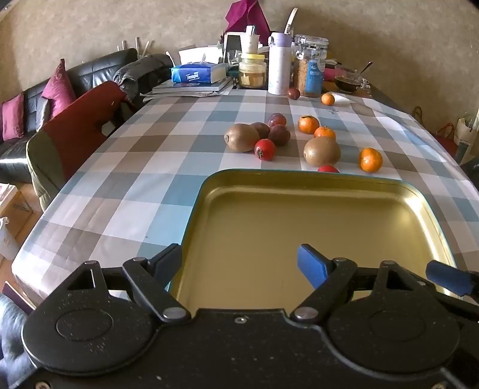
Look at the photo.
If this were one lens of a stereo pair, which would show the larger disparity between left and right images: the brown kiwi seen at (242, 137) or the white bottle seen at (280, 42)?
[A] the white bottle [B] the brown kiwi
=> B
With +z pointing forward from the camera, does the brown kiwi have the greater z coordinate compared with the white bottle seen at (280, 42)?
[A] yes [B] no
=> B
